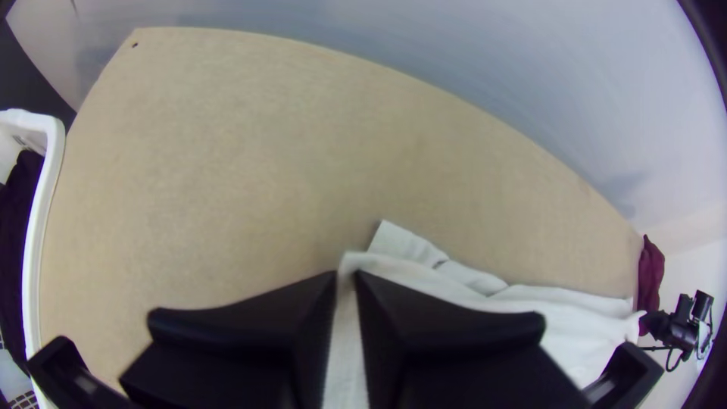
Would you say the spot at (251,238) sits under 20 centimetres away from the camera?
yes

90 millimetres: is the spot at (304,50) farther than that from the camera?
yes

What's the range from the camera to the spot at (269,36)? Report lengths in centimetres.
About 18.7 centimetres from the camera.

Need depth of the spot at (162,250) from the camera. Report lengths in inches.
The spot at (162,250) sits about 5.2 inches away.

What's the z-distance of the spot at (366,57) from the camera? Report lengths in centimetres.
The depth is 31.8 centimetres.

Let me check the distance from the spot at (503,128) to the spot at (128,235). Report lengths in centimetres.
Looks like 33.8 centimetres.

